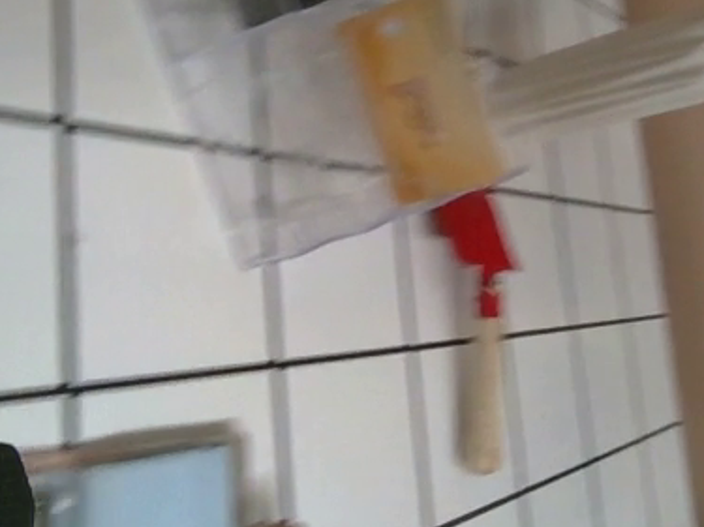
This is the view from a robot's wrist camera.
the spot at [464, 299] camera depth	46.4 centimetres
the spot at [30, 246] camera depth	27.0 centimetres
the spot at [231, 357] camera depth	32.9 centimetres
